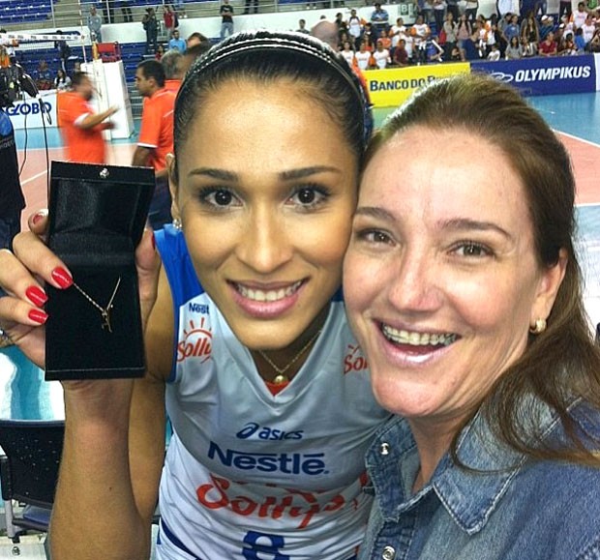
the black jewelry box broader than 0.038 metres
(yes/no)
yes
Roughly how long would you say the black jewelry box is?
The span of the black jewelry box along its longest direction is 0.164 metres.
